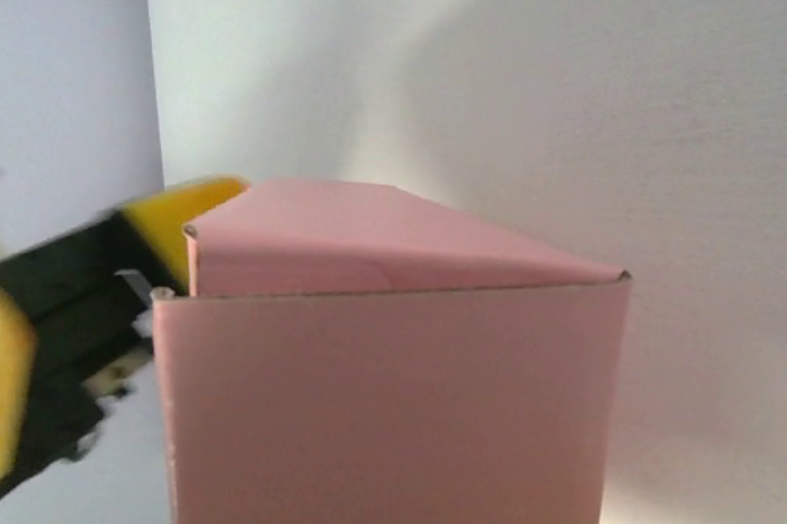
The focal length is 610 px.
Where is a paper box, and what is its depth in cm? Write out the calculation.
Pixel: (386, 368)
Edge pixels: (168, 443), (604, 443)
Size in pixels = 604 − 168 = 436 px
Physical size ≈ 4.3 cm
Distance = focal length × physical size ÷ size in pixels = 610 × 4.3 ÷ 436 = 6.0 cm
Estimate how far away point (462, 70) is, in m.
0.193
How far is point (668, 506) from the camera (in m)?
0.146
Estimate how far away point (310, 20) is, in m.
0.282
